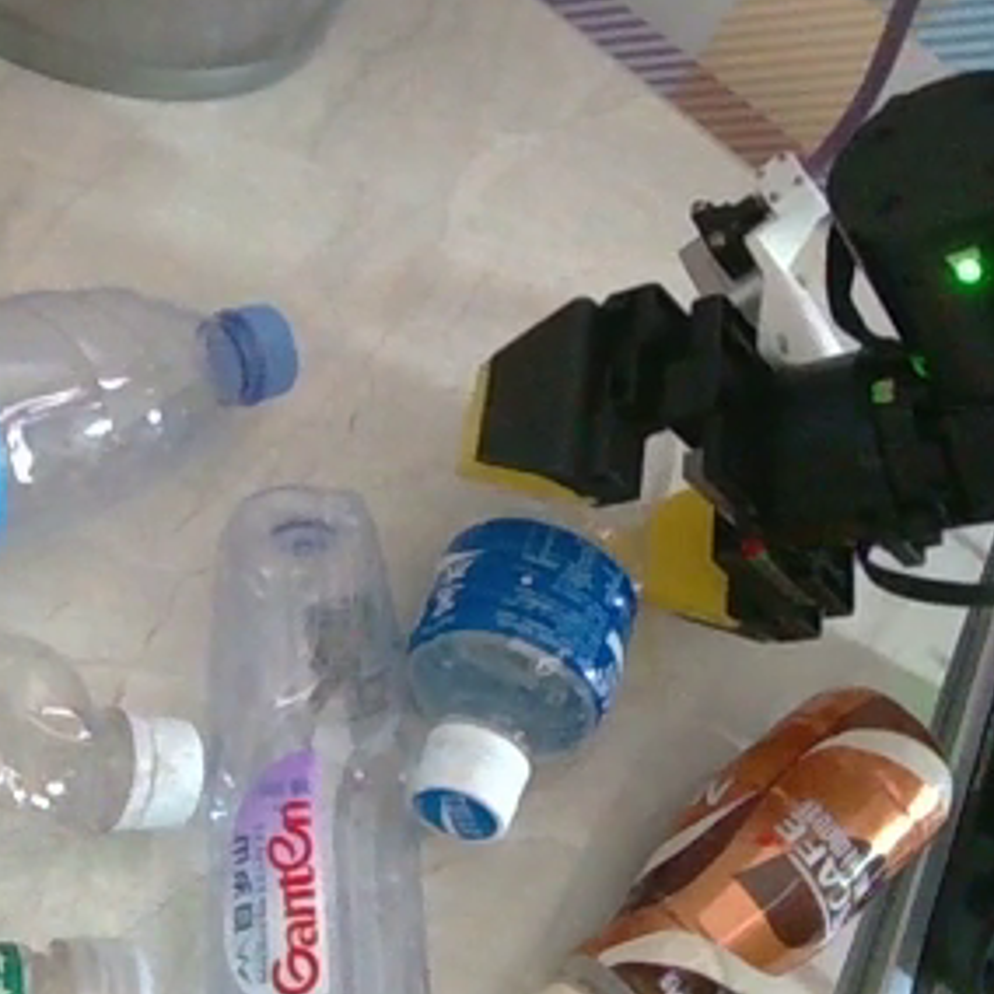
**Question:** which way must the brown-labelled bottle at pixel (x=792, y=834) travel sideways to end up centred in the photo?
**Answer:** left

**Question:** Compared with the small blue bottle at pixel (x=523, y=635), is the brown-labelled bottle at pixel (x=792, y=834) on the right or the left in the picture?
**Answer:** right

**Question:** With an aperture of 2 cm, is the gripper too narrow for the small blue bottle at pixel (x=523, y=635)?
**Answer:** yes

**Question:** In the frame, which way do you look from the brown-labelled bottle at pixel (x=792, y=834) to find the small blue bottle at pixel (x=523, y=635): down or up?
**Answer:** up

